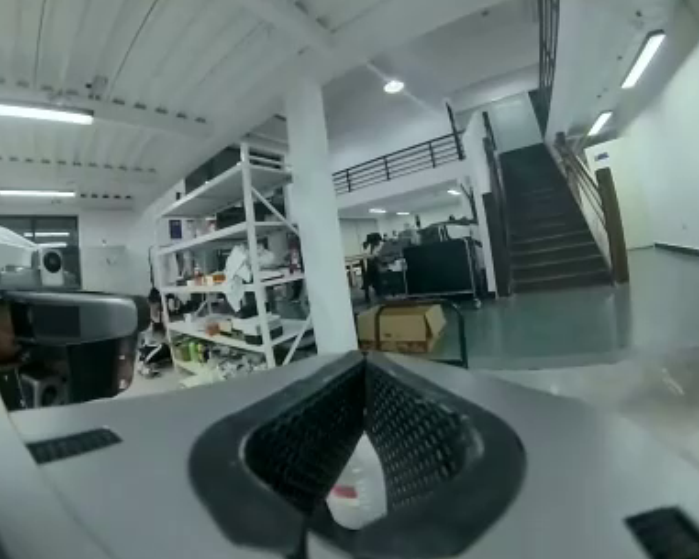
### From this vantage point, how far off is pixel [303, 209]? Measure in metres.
Pixel [303, 209] sits about 2.076 metres away.

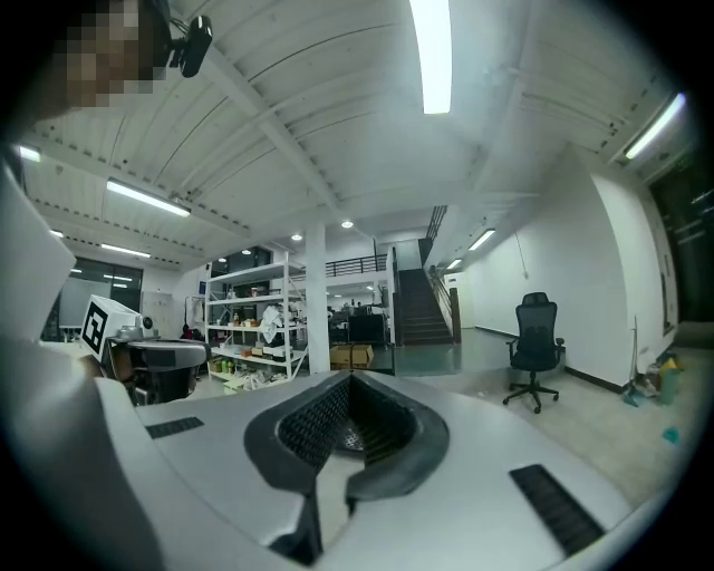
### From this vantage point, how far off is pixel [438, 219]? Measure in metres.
Pixel [438, 219] sits about 4.303 metres away.

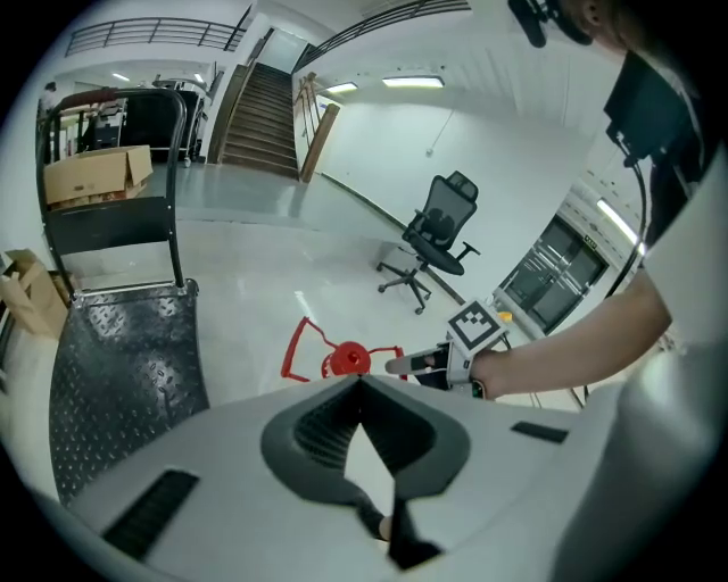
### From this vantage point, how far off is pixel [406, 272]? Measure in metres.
Pixel [406, 272] sits about 1.763 metres away.

